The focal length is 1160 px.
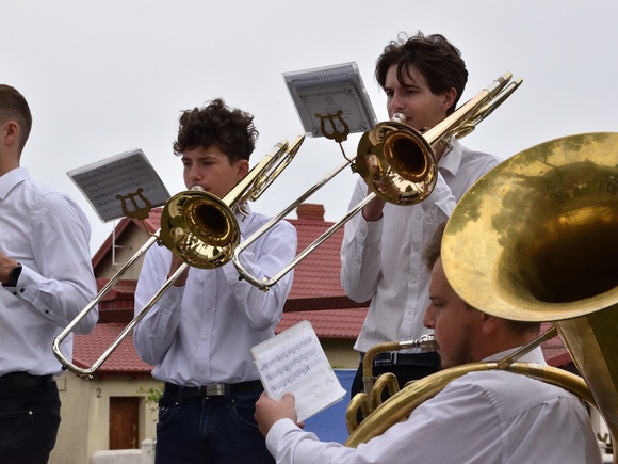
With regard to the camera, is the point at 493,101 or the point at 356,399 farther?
the point at 493,101

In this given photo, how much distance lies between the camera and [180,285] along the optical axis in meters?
4.42

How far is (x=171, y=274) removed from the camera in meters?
4.40

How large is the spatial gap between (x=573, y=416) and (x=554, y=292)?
1.05 ft

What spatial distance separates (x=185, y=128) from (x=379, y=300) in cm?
117

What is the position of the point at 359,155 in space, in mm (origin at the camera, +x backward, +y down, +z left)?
(-3827, -254, -167)

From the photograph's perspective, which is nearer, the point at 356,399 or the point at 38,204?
the point at 356,399

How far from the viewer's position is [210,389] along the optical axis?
430 centimetres

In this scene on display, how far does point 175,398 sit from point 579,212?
2.05m

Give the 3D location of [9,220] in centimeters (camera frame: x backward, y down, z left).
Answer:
(-456, -5, 119)

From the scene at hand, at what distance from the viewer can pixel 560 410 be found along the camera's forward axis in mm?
2865

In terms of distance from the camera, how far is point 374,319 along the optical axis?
4.12 meters

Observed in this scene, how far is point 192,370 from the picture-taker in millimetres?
4354

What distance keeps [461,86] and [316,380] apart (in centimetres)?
150

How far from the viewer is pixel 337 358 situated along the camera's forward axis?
21.3m

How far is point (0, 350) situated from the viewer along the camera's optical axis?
14.1ft

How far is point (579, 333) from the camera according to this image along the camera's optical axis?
107 inches

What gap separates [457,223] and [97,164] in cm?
197

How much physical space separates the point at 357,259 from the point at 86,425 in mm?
21465

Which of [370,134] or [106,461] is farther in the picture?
[106,461]

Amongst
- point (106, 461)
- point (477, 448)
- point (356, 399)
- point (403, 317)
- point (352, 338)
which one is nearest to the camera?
point (477, 448)

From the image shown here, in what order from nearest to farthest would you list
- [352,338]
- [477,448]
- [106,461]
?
[477,448] → [106,461] → [352,338]

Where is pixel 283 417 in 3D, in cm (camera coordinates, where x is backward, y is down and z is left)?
(-316, 51, 7)
